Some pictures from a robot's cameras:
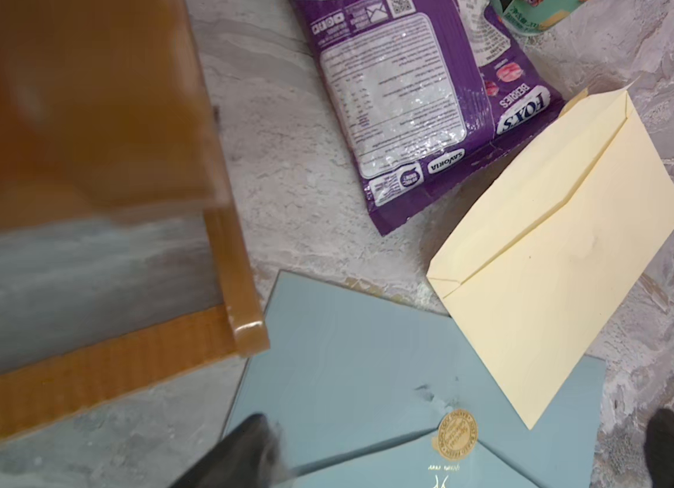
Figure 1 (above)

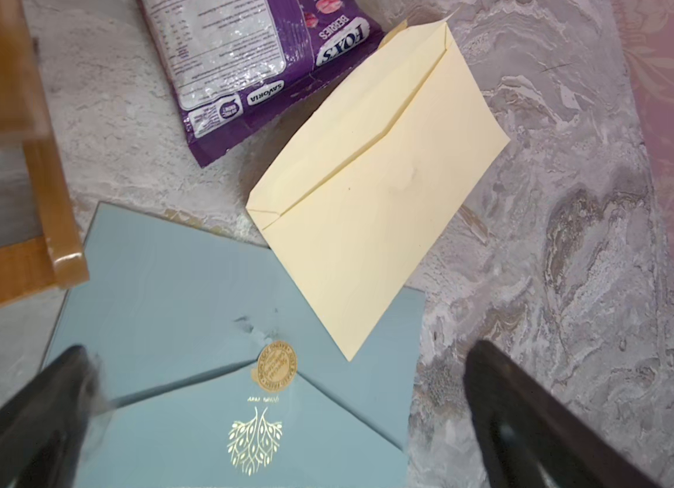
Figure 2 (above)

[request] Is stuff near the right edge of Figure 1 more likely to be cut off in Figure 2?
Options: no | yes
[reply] no
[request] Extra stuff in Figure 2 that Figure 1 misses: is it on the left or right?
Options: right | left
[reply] right
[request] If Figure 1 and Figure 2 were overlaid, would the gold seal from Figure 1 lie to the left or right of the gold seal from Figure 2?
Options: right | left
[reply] right
